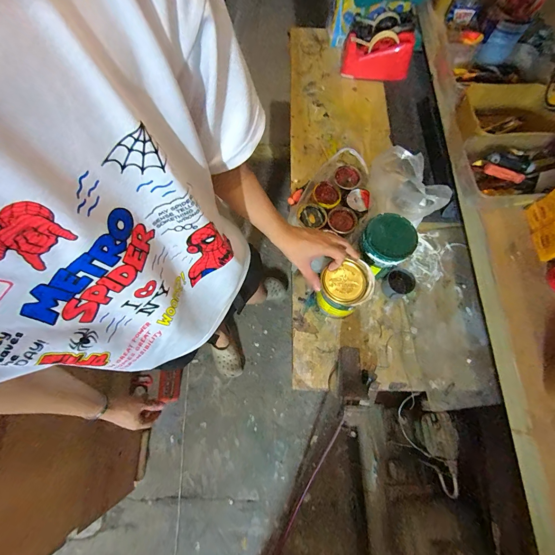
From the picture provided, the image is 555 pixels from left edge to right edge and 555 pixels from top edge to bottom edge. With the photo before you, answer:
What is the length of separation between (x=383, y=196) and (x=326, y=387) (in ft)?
1.547

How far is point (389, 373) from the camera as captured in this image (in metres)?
0.677

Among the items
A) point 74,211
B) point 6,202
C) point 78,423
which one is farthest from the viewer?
point 78,423

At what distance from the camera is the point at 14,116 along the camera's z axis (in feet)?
0.548

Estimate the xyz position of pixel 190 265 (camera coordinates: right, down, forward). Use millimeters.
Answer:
(-117, -16, 403)

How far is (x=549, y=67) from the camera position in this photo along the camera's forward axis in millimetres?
749

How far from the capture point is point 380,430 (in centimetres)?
98.7

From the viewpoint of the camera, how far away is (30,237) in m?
0.208

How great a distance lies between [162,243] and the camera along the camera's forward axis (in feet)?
1.097

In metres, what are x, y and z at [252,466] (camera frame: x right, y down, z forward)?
(-0.100, 0.754, 1.199)

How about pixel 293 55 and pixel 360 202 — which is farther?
pixel 293 55

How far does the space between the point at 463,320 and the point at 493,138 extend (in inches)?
16.35

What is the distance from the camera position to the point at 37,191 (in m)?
0.191

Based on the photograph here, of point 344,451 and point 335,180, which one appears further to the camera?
point 344,451

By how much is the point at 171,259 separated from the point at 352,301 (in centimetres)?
36.4

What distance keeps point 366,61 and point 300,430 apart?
1.341m

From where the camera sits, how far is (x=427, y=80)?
35.35 inches

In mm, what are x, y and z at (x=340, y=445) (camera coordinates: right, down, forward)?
(267, 706, 1263)

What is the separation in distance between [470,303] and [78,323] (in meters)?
0.791

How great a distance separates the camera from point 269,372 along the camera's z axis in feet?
4.392

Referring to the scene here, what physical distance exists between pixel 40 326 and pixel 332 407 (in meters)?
1.259

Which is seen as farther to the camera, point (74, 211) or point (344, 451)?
point (344, 451)

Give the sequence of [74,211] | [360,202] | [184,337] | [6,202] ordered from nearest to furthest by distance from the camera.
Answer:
[6,202] → [74,211] → [184,337] → [360,202]
